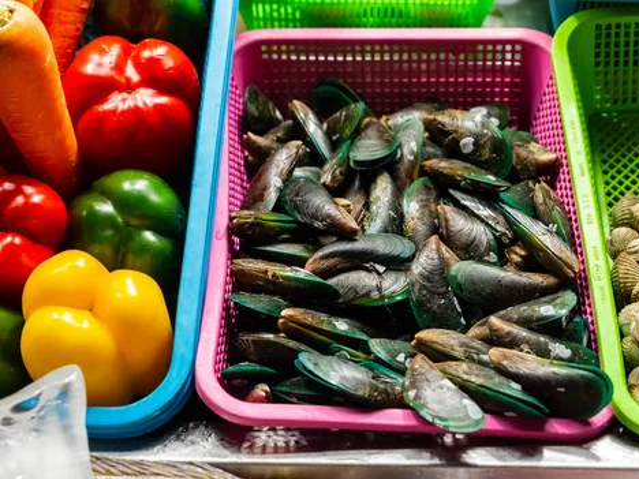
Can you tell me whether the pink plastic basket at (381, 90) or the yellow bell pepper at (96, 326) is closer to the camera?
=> Looks like the yellow bell pepper.
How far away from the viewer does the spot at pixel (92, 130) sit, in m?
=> The camera is 0.782 m from the spot at pixel (92, 130).
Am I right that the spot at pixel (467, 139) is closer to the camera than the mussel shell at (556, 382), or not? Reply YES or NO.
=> NO
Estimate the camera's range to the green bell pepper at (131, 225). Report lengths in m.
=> The camera is 0.762 m from the green bell pepper at (131, 225).
